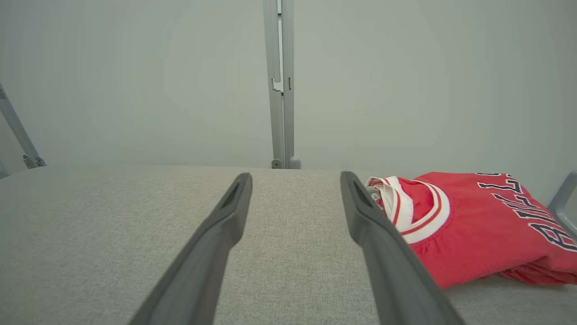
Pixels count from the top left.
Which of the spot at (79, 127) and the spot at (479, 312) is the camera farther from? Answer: spot at (79, 127)
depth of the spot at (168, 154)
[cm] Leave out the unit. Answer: 80.2
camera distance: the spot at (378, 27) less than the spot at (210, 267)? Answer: nope
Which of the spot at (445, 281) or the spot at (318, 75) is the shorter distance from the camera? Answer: spot at (445, 281)
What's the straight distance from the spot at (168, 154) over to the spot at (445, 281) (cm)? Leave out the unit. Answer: 84.6
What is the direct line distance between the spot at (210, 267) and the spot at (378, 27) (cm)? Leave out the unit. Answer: 69.7
